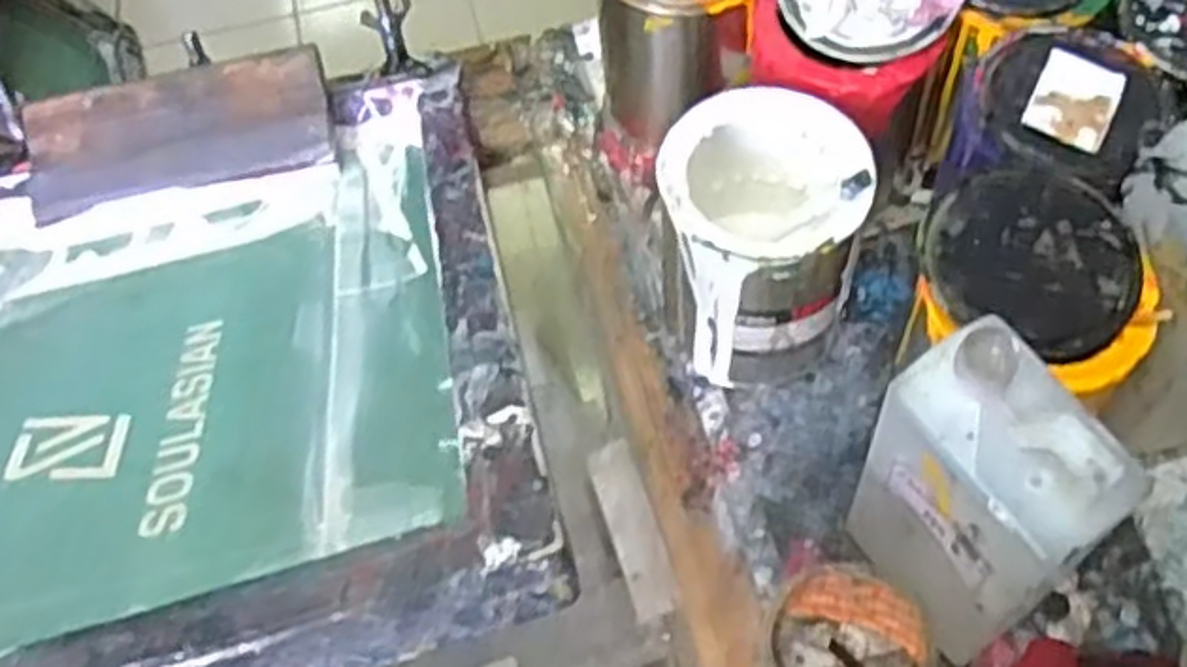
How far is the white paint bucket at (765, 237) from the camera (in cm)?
63.5
